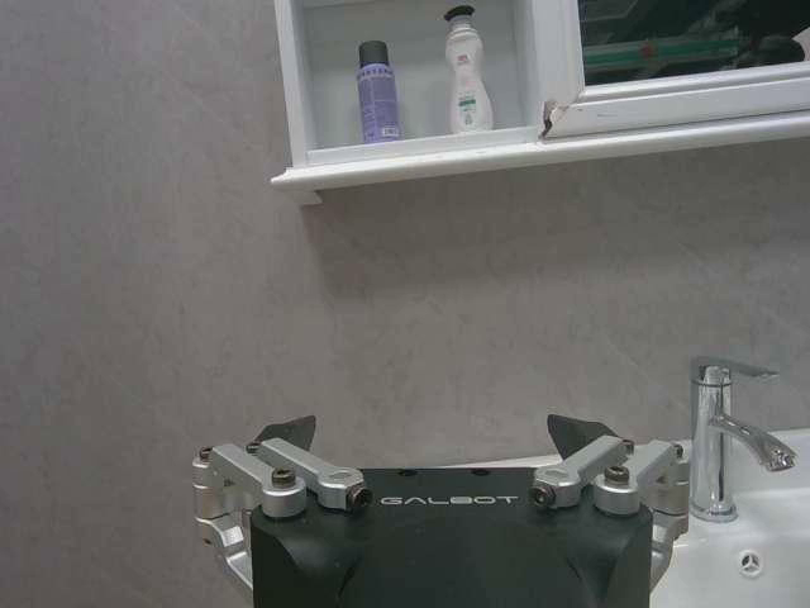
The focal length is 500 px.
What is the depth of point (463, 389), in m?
0.67
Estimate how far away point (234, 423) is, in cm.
67.7
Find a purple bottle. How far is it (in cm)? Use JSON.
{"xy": [375, 75], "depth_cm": 56.2}
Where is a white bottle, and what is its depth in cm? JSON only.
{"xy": [471, 107], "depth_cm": 56.1}
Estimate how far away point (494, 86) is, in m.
0.62
